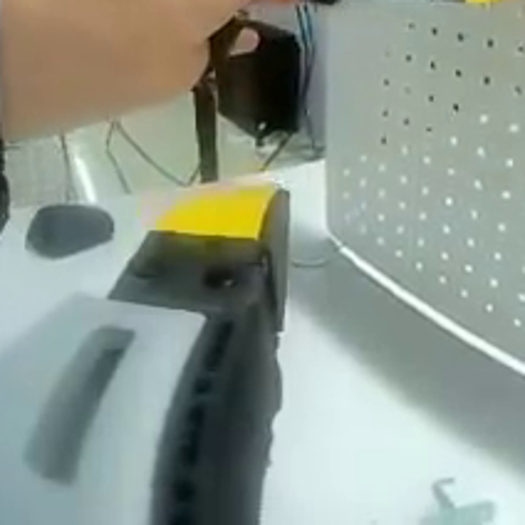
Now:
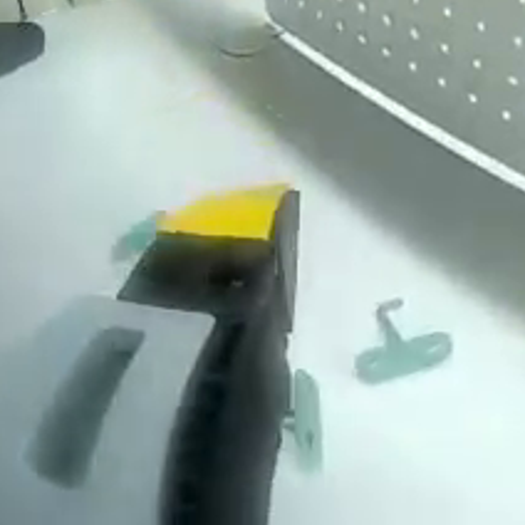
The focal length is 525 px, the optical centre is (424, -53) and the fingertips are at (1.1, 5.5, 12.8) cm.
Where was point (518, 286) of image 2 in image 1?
out of view
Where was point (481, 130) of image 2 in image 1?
out of view
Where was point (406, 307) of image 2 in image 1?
[458, 483]
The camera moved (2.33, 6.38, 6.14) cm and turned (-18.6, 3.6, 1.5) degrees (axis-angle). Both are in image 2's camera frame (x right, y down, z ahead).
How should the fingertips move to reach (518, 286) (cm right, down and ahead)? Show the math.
Match in image 1: out of view, so can't triangulate
Depth ≈ 23.0 cm
Right of the camera ≈ 4.9 cm
Down from the camera ≈ 17.7 cm
From the fingertips = (right, down, depth) − fingertips = (4.9, 17.7, 23.0) − (1.1, 5.5, 12.8) = (3.8, 12.2, 10.2) cm
Between the fingers? no
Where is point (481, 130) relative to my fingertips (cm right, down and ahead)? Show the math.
Match in image 1: out of view, so can't triangulate
Depth ≈ 31.6 cm
Right of the camera ≈ 3.6 cm
Down from the camera ≈ 11.5 cm
From the fingertips = (right, down, depth) − fingertips = (3.6, 11.5, 31.6) − (1.1, 5.5, 12.8) = (2.5, 6.0, 18.8) cm
Between the fingers? no
